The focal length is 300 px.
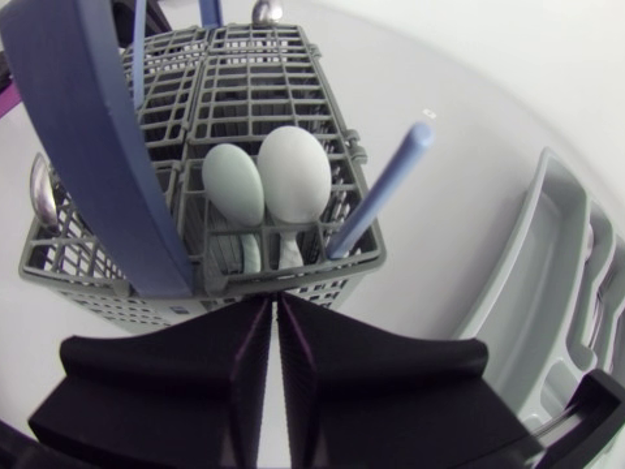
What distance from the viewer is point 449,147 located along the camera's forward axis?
32.8 cm

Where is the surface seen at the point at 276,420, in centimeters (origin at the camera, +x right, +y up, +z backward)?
(-2.0, -12.3, -16.7)

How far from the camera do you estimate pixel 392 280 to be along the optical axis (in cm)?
23.0

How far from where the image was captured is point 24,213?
210 millimetres

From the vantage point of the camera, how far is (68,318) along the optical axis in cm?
17.2

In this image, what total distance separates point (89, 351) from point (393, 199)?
0.874 feet

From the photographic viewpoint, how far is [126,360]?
1.47 inches

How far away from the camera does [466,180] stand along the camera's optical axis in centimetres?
30.2

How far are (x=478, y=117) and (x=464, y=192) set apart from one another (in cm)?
18.4

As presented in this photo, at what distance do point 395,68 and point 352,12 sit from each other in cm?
29.2

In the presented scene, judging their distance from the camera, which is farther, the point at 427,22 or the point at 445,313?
the point at 427,22

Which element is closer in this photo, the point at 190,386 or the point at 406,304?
the point at 190,386

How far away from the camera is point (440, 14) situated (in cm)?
44.0

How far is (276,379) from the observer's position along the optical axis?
0.592 ft

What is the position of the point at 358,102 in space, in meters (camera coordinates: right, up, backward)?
(0.063, 0.168, -0.351)

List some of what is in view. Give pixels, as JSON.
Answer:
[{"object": "blue rod", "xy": [375, 189]}, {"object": "drawer organizer", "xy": [551, 279]}]

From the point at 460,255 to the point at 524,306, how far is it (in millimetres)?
88
